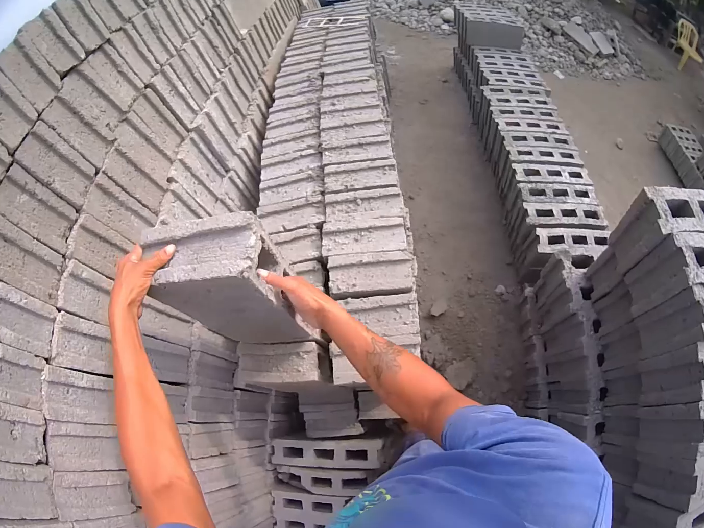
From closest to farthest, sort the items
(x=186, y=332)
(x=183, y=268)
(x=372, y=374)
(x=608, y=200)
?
(x=183, y=268)
(x=372, y=374)
(x=186, y=332)
(x=608, y=200)

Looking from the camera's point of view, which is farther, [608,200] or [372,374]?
[608,200]

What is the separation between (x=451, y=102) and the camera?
1.954 m

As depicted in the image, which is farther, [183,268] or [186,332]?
[186,332]

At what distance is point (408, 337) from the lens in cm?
67.4

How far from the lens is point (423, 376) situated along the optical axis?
1.289ft

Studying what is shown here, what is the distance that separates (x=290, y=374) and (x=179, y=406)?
0.329 metres

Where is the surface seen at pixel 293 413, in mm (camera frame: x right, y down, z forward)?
(-256, 628, 1212)

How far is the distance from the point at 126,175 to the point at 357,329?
611 mm

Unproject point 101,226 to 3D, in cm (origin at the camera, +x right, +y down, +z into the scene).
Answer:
(-51.2, -9.2, 48.8)

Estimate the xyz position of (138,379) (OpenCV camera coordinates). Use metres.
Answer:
(-0.259, 0.130, 0.294)

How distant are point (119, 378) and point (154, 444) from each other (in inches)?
3.68

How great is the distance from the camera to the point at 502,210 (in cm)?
156.0

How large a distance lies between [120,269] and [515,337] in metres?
1.396

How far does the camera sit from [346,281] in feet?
2.423

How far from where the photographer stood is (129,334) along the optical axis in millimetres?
322

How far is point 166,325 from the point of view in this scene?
676 mm

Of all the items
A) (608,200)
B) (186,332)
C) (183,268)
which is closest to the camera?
(183,268)

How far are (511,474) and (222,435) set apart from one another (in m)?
0.876

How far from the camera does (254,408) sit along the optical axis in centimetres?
97.9

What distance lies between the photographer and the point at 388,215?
813mm

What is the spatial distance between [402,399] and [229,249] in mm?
312
